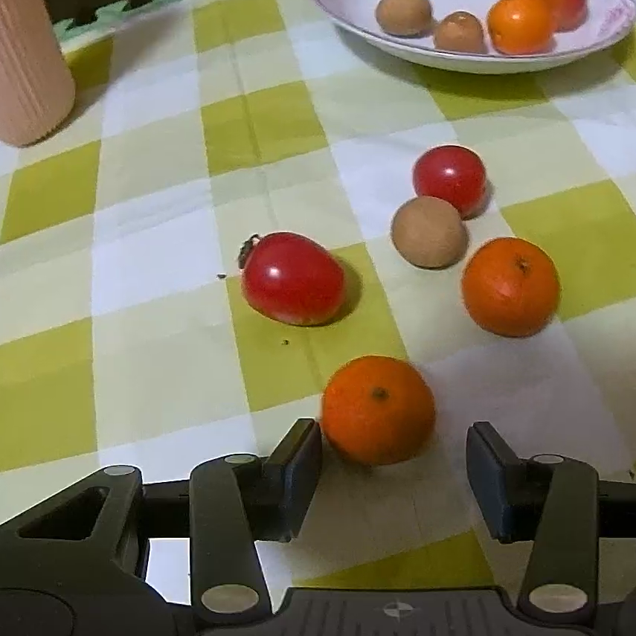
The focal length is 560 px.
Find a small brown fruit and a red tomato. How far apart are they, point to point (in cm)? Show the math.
Small brown fruit: pixel (429, 235), depth ≈ 19.2 cm
Red tomato: pixel (293, 282), depth ≈ 17.4 cm
Gap in the image plane ≈ 4.7 cm
Depth gap = 19.2 - 17.4 = 1.8 cm
Straight-line distance = √(gap in the image plane² + depth gap²) = √(4.7² + 1.8²) = 5.0 cm
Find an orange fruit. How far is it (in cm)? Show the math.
Location: (376, 406)
Edges: (320, 410), (434, 410)
Size in pixels = 434 - 320 = 114 px
Physical size ≈ 3.2 cm
Distance from the camera = focal length · physical size / size in pixels = 560 · 3.2 / 114 = 15.7 cm
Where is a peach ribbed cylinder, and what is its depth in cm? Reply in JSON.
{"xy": [16, 94], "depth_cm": 22.1}
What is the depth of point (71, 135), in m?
0.25
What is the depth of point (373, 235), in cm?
21.4
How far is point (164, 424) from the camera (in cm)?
17.1
